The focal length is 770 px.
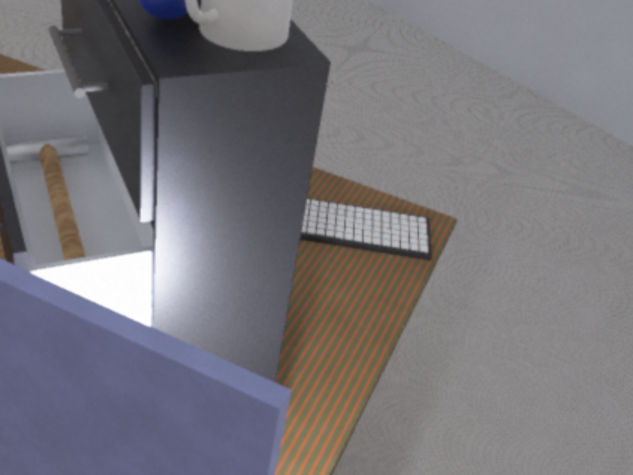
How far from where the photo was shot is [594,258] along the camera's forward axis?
2.805m

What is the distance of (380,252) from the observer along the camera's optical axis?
1.551 m

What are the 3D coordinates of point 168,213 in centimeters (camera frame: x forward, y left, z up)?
(72.9, 14.1, 2.3)

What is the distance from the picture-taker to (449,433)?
2096 millimetres

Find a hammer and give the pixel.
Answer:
(56, 183)

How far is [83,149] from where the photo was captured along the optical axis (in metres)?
1.070

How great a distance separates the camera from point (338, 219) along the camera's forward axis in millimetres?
1591

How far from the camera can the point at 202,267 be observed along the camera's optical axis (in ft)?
2.604

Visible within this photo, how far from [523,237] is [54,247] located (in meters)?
2.191

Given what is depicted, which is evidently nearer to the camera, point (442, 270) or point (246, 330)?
point (246, 330)

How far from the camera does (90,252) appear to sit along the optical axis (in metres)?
0.931

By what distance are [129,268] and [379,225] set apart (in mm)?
884

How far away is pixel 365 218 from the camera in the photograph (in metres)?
1.609

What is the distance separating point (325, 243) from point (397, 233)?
6.03 inches

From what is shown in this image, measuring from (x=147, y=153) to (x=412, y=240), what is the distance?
3.116 feet

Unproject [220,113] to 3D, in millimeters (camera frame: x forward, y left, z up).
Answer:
(683, 85, 111)
